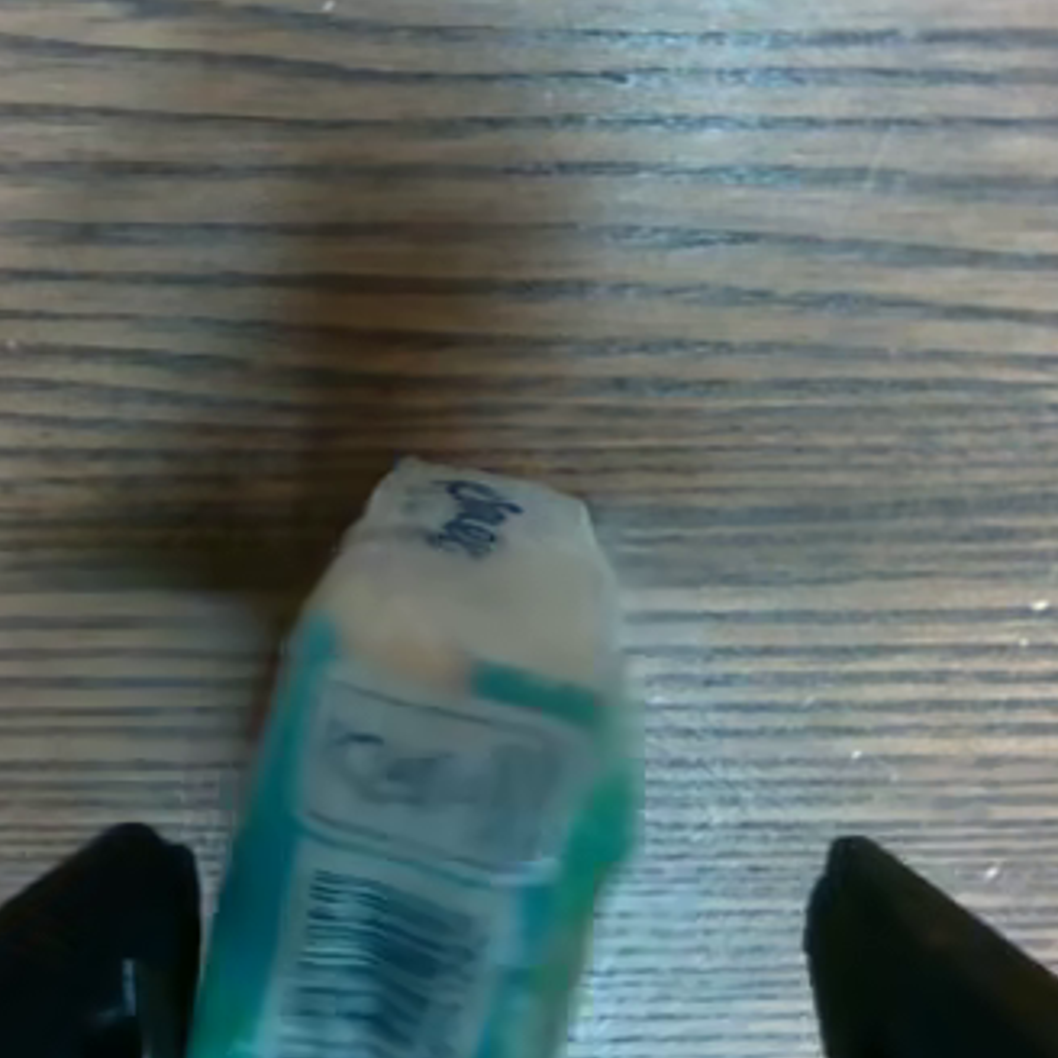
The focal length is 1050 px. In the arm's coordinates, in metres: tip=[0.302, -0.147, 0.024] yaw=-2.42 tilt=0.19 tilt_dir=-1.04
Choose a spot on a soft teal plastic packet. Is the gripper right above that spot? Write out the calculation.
Soft teal plastic packet: at (443, 798)
Going straight down, the gripper lands at: (483, 886)
Offset right in the image ≈ -0.003 m
Offset up in the image ≈ 0.022 m
Image right, in the arm's axes = (cos(yaw), sin(yaw)) = (cos(-2.42), sin(-2.42)) = (-0.751, -0.661)
Image up, in the arm's axes = (-sin(yaw), cos(yaw)) = (0.661, -0.751)
Move = offset right × image right + offset up × image up = -0.003 × (-0.751, -0.661) + 0.022 × (0.661, -0.751) = (0.017, -0.015) m
Goal = tip + move = (0.302, -0.147) + (0.017, -0.015) = (0.319, -0.162) m
Distance to move = √(0.017² + (-0.015)²) = 0.023 m
Lined up (within 0.02 m)? 0.023 ≥ 0.02, so no
